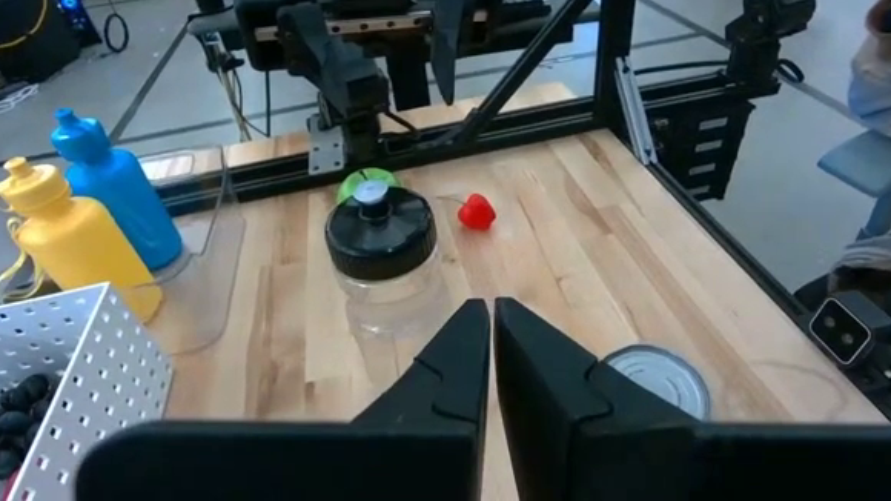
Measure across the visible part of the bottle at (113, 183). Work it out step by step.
Physical span ~ 18.1 cm
Edge pixels: (57, 129), (180, 249)
Apparent span = sqrt((180 - 57)**2 + (249 - 129)**2) = 172 px
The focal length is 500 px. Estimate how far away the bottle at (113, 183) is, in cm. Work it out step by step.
Distance = focal length * physical span / apparent span = 500 * 18.1 / 172 = 52.6 cm
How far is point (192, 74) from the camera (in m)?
3.498
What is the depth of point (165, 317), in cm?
54.1
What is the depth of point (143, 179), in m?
0.551
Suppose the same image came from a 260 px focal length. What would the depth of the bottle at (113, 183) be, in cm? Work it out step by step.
Distance = focal length * physical span / apparent span = 260 * 18.1 / 172 = 27.4 cm
